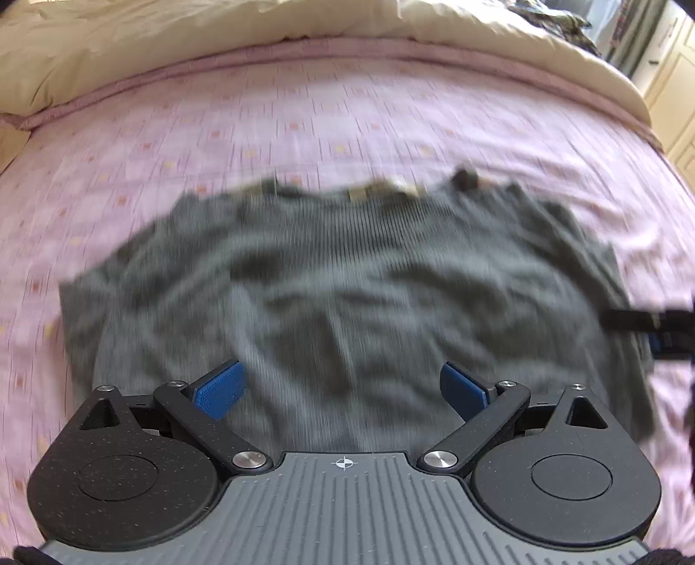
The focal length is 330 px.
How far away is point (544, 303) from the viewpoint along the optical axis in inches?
7.53

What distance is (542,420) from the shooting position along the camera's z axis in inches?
3.06

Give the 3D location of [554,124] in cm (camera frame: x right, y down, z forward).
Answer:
(31.8, -25.1, 36.3)

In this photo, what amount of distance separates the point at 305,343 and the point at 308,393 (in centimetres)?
2.7

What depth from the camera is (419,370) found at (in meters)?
0.17

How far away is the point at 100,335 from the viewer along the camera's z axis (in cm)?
16.4

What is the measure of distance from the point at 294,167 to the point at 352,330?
15.7 centimetres

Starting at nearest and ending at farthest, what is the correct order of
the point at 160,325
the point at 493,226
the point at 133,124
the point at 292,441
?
the point at 292,441
the point at 160,325
the point at 493,226
the point at 133,124

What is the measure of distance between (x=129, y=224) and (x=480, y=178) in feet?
0.98

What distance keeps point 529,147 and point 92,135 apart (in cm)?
55.2

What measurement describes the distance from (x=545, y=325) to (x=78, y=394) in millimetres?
308

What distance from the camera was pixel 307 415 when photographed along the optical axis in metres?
0.15

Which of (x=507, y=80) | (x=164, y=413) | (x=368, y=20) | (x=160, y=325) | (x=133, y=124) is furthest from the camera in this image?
(x=507, y=80)

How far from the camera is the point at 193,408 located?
3.14 inches

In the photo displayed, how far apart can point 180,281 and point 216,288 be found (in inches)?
1.13

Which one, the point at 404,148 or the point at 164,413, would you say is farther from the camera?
the point at 404,148

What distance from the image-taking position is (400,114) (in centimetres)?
31.3

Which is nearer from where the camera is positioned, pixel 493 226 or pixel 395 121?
pixel 493 226

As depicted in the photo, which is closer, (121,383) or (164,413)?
(164,413)

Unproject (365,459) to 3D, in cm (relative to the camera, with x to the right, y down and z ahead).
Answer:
(0.5, 3.6, 6.3)

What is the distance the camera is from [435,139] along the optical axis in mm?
293

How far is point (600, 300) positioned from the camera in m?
0.19

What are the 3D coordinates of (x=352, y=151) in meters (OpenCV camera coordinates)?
(0.008, -0.126, 0.273)
